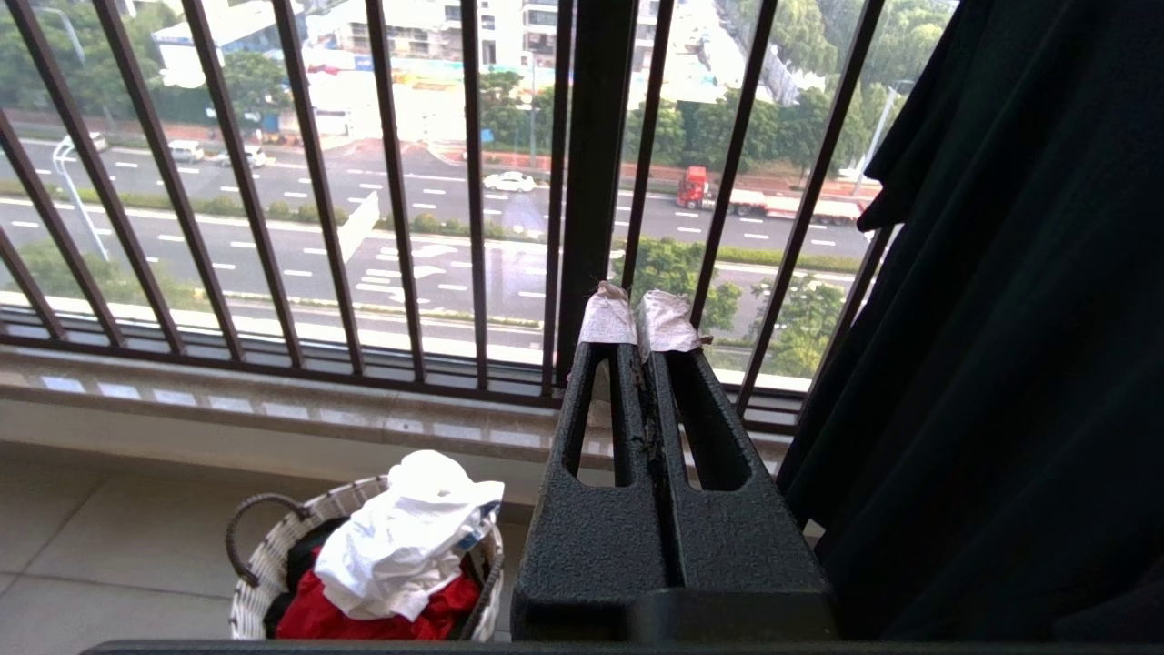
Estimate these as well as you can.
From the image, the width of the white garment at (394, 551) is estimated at 16.5 cm.
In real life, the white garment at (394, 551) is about 25.1 cm long.
